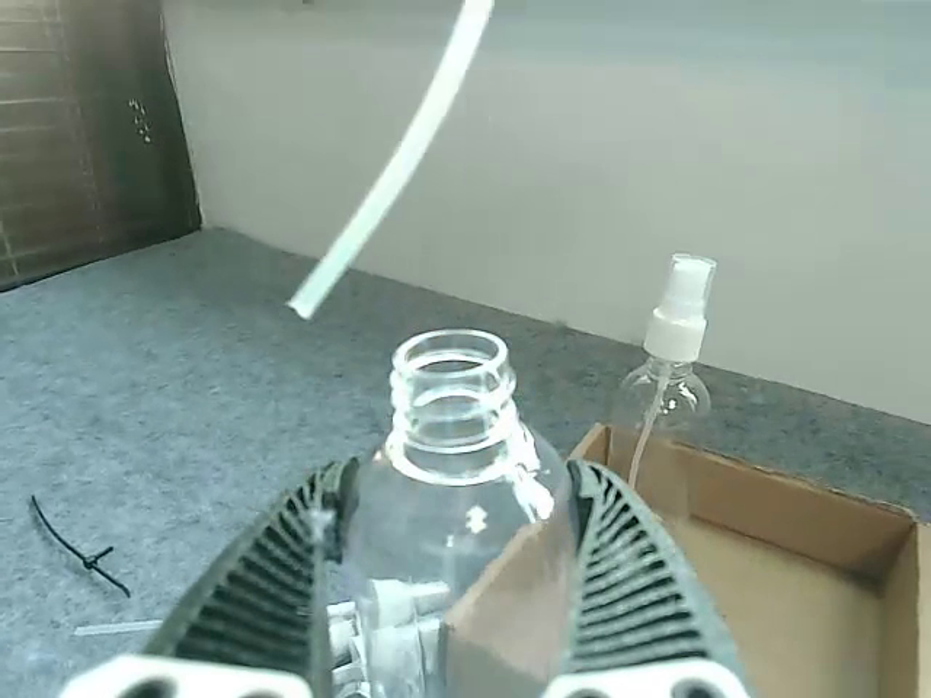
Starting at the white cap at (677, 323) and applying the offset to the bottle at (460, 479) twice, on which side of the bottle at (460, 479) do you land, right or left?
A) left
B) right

A) left

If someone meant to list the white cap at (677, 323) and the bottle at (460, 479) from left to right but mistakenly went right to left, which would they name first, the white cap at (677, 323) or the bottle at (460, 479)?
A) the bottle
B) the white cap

B) the white cap

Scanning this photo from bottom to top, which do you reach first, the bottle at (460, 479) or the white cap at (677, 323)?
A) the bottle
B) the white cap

A) the bottle

